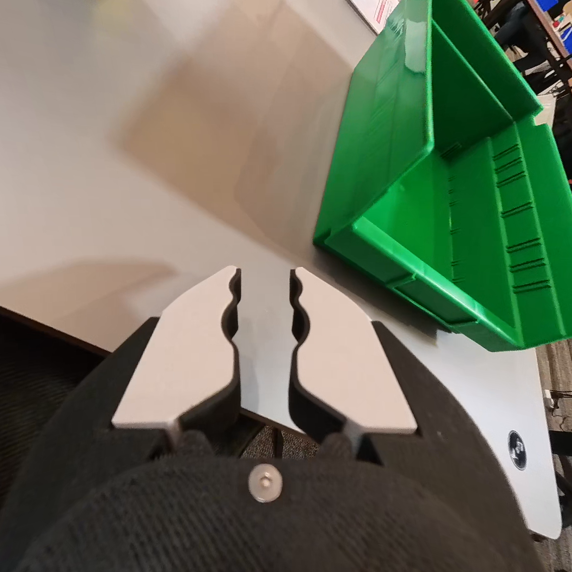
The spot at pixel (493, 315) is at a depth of 24.0 cm.
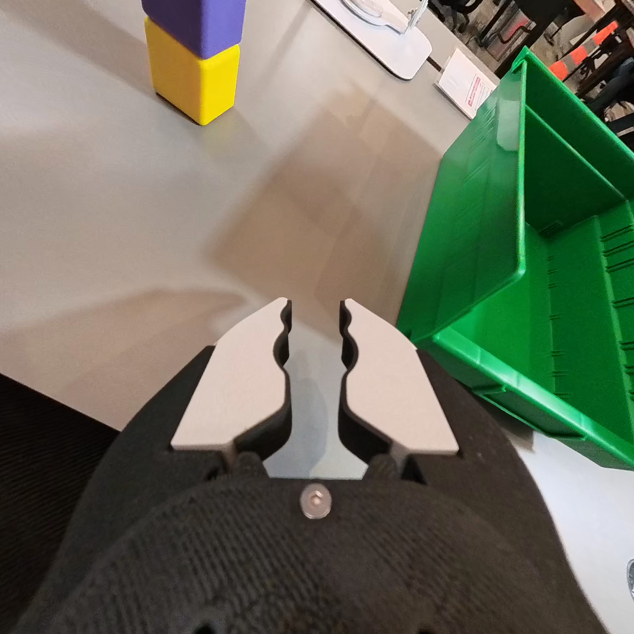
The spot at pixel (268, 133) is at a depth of 22.3 cm.
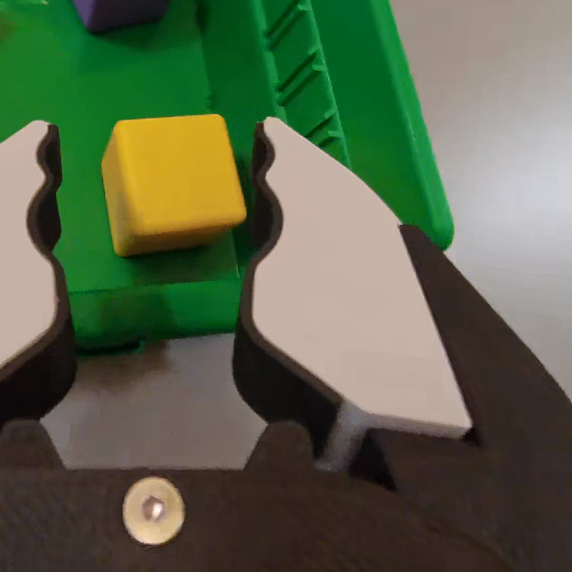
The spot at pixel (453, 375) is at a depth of 7.8 cm.
